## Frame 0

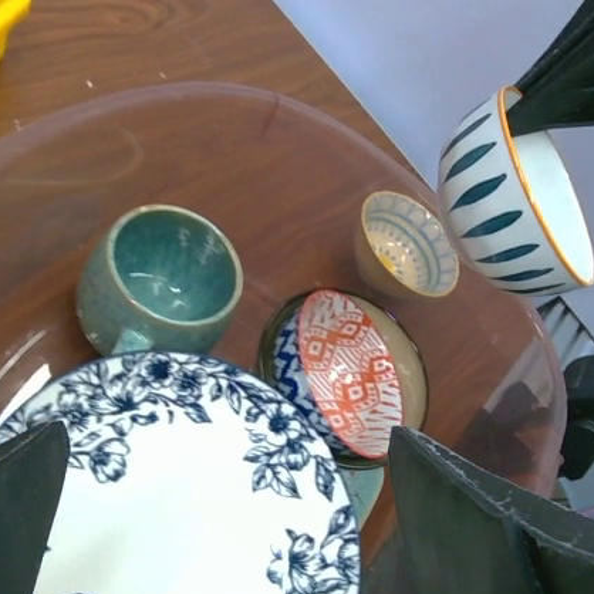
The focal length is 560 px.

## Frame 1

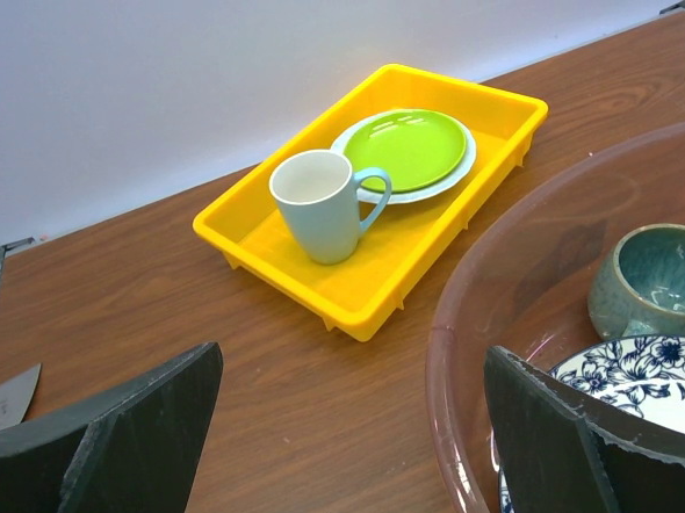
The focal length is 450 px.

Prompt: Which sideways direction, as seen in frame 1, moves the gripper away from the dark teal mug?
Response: left

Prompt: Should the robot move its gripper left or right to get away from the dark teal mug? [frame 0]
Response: right

